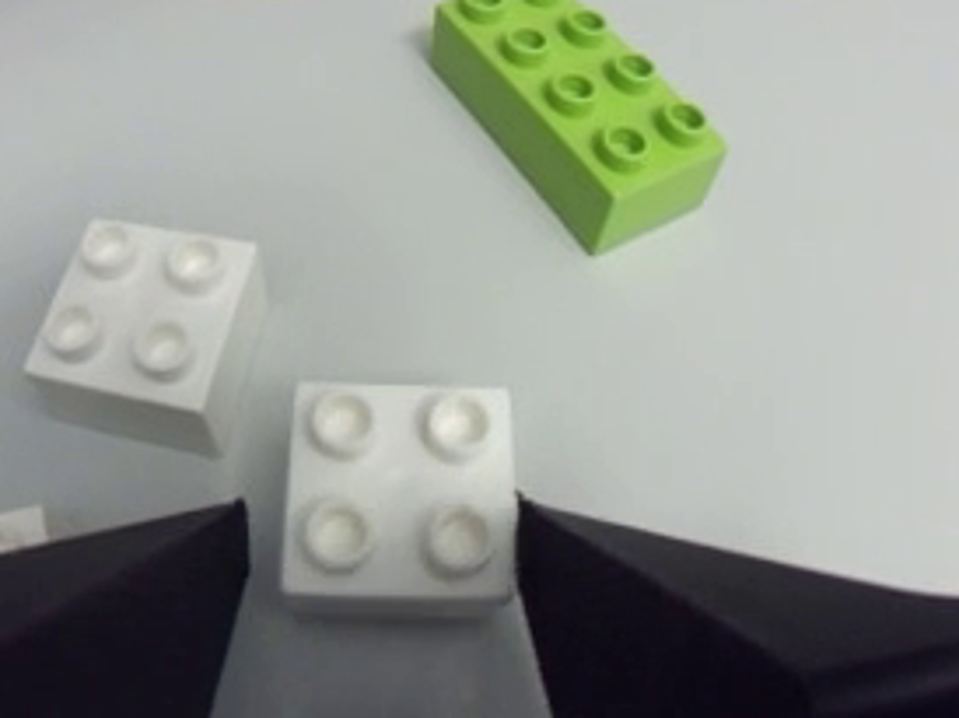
the white brick aperture needed: 3.2cm
